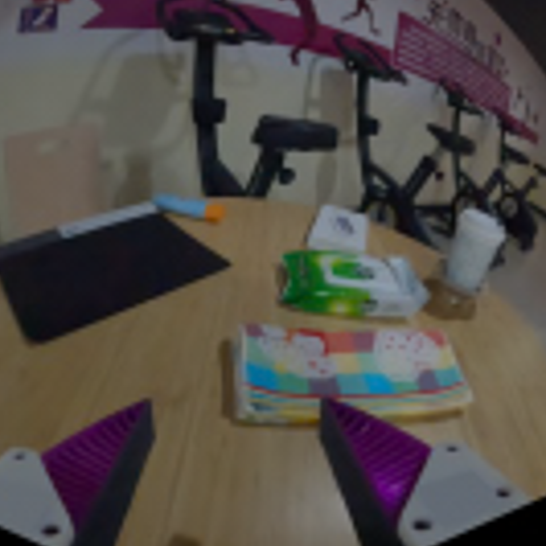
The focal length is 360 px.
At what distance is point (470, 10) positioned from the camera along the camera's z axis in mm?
2464

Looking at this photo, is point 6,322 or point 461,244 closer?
point 6,322

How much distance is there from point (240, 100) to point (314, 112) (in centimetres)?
56.5

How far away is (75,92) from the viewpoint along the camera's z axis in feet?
4.743

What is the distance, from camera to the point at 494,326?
0.536 metres

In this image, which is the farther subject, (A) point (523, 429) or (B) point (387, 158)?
(B) point (387, 158)

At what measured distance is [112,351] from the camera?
0.362 metres

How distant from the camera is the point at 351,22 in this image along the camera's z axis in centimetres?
200.3

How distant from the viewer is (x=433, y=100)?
2808mm

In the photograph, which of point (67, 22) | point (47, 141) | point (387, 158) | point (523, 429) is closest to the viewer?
point (523, 429)

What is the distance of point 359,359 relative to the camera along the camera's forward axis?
40.0 cm

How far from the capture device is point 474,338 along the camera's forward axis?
498 millimetres

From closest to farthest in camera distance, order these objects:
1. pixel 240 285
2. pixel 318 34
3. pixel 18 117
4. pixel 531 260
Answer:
pixel 240 285, pixel 18 117, pixel 318 34, pixel 531 260

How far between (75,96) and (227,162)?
3.313 feet

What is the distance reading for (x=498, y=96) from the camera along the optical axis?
3396 mm

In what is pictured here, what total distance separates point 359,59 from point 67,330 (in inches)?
83.33

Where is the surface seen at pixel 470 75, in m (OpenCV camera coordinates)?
(2.140, -2.041, 2.923)

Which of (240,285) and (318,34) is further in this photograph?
(318,34)

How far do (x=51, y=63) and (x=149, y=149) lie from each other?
2.502 ft

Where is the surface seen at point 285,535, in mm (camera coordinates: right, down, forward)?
(15, 208, 228)

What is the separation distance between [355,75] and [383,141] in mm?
663

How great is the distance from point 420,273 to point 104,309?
0.547 metres

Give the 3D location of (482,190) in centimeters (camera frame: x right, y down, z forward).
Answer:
(183.4, -69.6, 267.3)
